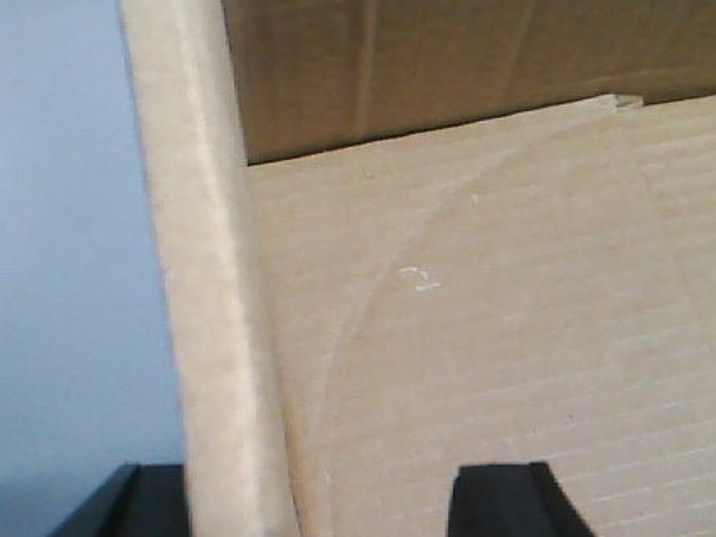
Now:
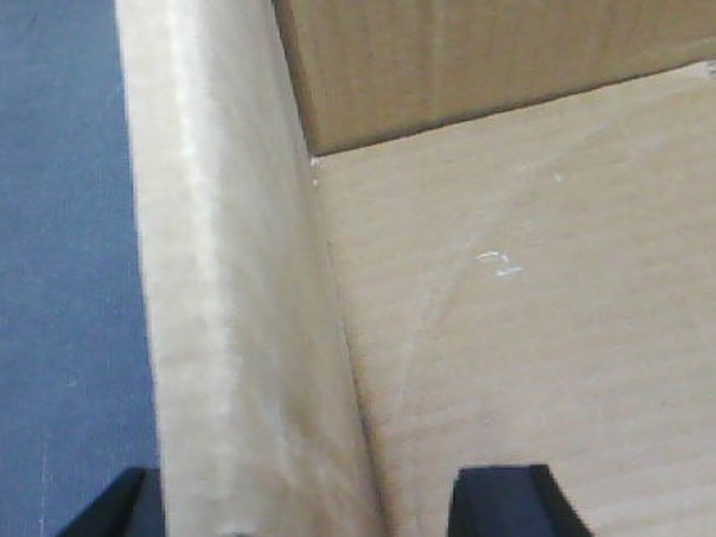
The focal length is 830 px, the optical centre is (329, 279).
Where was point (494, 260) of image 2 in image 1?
[413, 275]
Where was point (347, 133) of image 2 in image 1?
[273, 145]
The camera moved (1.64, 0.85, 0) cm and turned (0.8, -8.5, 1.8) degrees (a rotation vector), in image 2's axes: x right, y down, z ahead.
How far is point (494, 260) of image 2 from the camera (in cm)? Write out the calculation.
Same point in image 1: (413, 275)
Lens distortion: small
With the camera's turn undone = (413, 275) rotated by (-0.8, 8.5, -1.8) degrees = (540, 282)
Disparity in x = 540 - 494 = 46 px
Pixels from centre = 540 - 329 = 211 px
Depth = (focal length * move right - pixels from centre * move ahead) / disparity = (830 * 1.64 - 211 * 0) / 46 = (1361.2 - 0) / 46 = 1361.2 / 46 = 29.6 cm
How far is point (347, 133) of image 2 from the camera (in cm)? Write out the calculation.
Same point in image 1: (273, 145)
Lens distortion: small
With the camera's turn undone = (273, 145) rotated by (-0.8, 8.5, -1.8) degrees = (392, 157)
Disparity in x = 392 - 347 = 45 px
Pixels from centre = 392 - 329 = 63 px
Depth = (focal length * move right - pixels from centre * move ahead) / disparity = (830 * 1.64 - 63 * 0) / 45 = (1361.2 - 0) / 45 = 1361.2 / 45 = 30.2 cm
